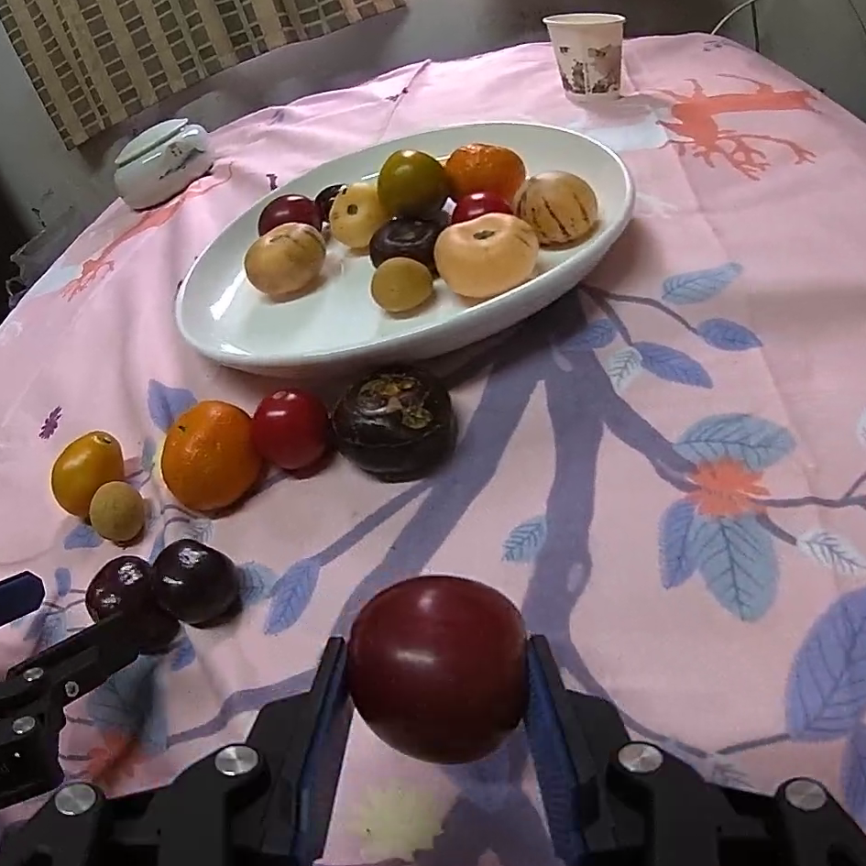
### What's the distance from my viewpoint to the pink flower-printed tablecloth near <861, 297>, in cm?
18.2

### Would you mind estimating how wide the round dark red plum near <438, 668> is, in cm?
3.6

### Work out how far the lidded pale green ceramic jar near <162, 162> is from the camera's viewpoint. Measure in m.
0.522

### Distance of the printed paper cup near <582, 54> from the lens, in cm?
35.5

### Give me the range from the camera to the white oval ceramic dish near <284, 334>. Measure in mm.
271

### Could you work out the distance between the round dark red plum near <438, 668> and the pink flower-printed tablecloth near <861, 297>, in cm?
23.6

